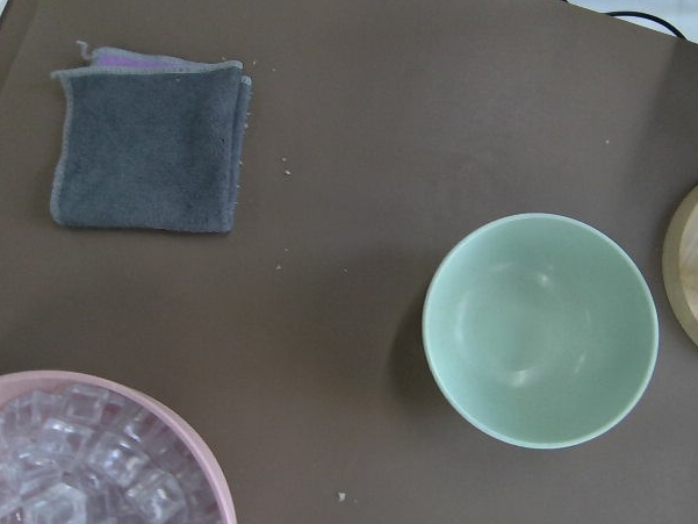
lens-to-spot at (443, 122) distance (mm): 385
lens-to-spot at (331, 28) distance (mm): 399
lens-to-spot at (350, 367) distance (mm): 360
lens-to-spot at (582, 367) distance (mm): 335
lens-to-spot at (167, 490) distance (mm): 290
lens-to-spot at (185, 453) distance (mm): 292
lens-to-spot at (157, 437) distance (mm): 297
